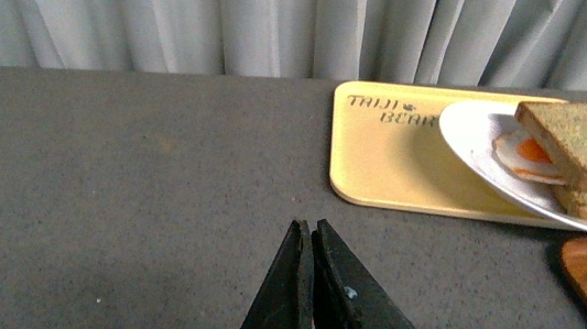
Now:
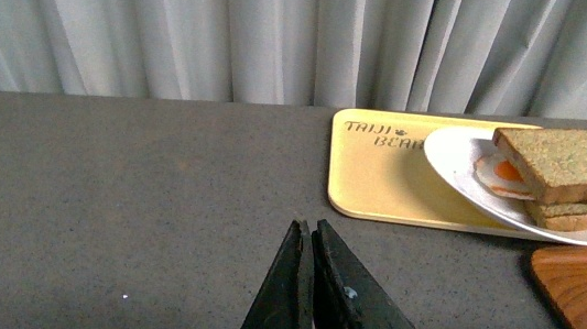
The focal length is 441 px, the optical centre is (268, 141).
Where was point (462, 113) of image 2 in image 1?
[476, 85]
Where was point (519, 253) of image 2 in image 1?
[546, 245]
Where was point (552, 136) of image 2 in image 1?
[584, 112]
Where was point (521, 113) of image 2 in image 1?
[539, 85]
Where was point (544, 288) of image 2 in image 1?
[578, 287]
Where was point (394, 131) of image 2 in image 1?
[402, 106]
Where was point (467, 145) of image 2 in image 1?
[485, 121]
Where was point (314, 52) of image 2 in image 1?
[313, 18]
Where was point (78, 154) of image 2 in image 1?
[52, 135]
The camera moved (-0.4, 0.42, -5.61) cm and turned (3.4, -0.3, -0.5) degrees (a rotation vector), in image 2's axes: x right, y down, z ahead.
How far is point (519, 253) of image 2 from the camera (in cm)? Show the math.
Same point in image 1: (546, 245)
Lens distortion: small
Without the rotation = (546, 245) rotated by (-3.4, 0.3, 0.5) degrees = (553, 276)
Disparity in x = 553 - 519 = 34 px
Pixels from centre = 553 - 268 = 285 px
Depth = (focal length * move right - pixels from centre * move ahead) / disparity = (441 * (-0.4) - 285 * (-5.61)) / 34 = (-176.4 - (-1598.85)) / 34 = 1422.45 / 34 = 41.8 cm
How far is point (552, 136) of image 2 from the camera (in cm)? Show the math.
Same point in image 1: (584, 112)
Lens distortion: small
Without the rotation = (584, 112) rotated by (-3.4, 0.3, 0.5) degrees = (587, 141)
Disparity in x = 587 - 552 = 35 px
Pixels from centre = 587 - 268 = 319 px
Depth = (focal length * move right - pixels from centre * move ahead) / disparity = (441 * (-0.4) - 319 * (-5.61)) / 35 = (-176.4 - (-1789.59)) / 35 = 1613.19 / 35 = 46.1 cm
